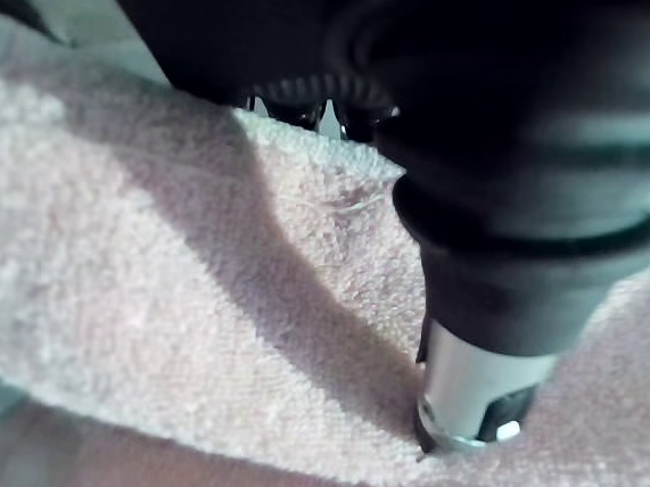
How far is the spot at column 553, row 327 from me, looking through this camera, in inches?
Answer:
around 3.3 inches
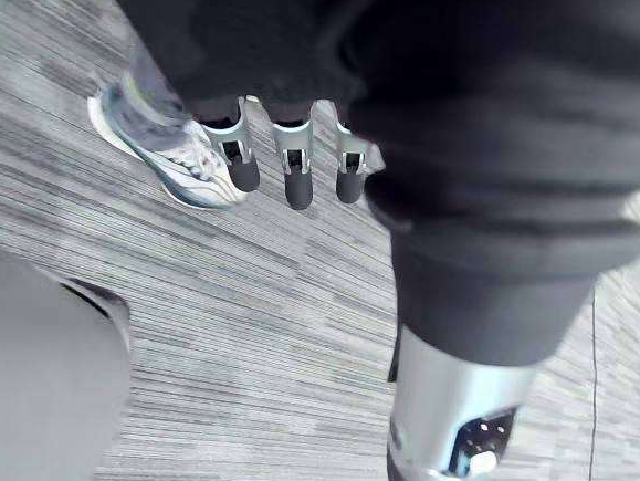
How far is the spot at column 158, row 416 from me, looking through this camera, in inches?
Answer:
around 21.3 inches
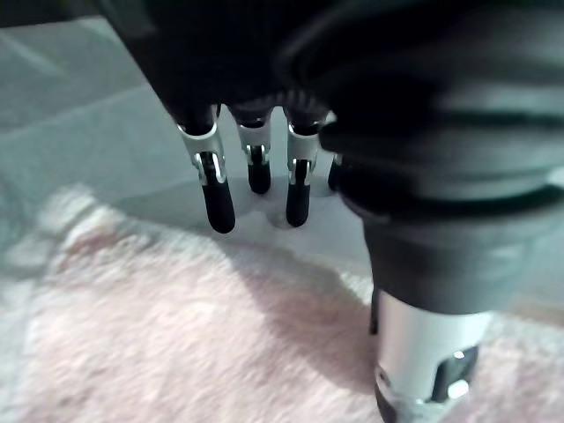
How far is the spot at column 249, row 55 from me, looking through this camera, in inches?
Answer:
around 3.2 inches
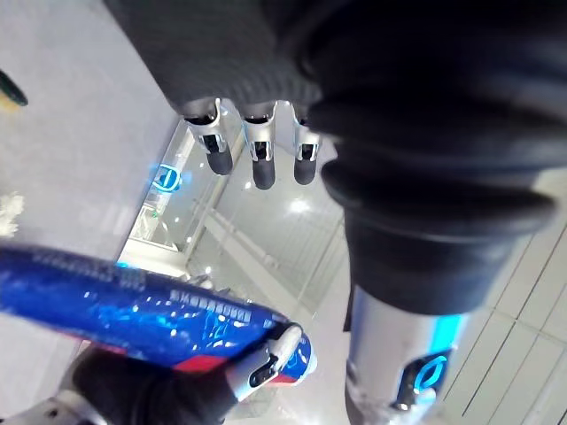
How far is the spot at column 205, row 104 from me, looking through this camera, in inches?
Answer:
around 4.0 inches
